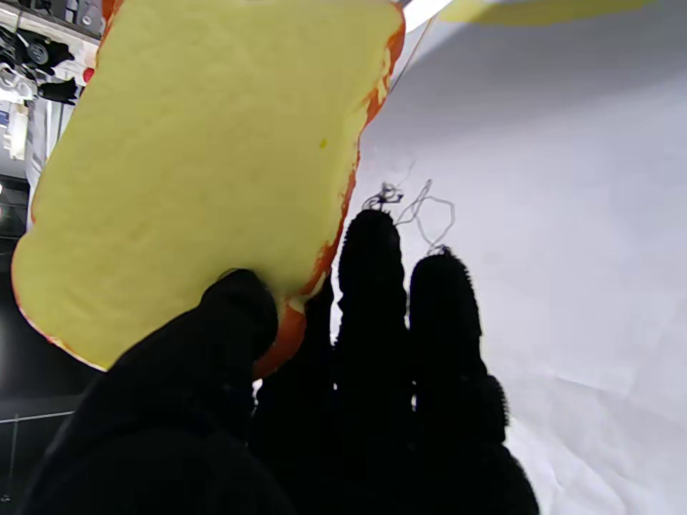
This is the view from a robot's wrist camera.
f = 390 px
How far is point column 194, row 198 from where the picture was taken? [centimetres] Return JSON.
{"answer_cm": 10.7}
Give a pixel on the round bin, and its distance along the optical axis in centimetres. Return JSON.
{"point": null, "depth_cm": null}
